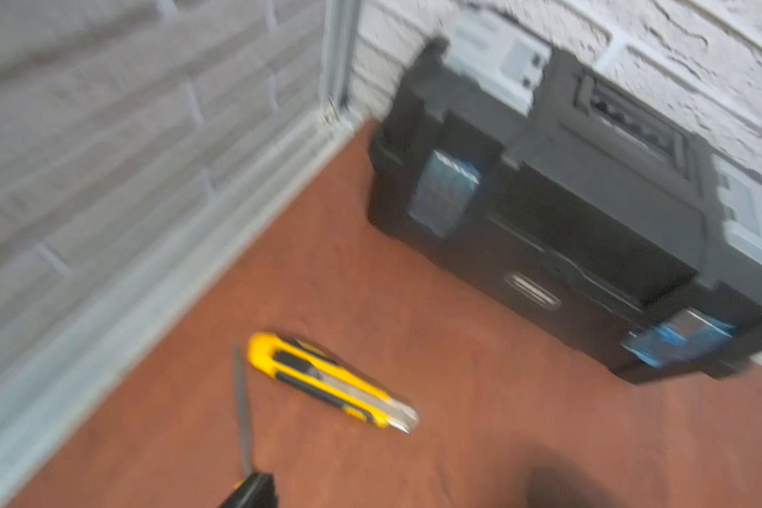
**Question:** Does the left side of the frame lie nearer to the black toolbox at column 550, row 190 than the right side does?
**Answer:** No.

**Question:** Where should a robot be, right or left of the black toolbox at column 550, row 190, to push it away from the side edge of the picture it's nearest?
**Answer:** Right.

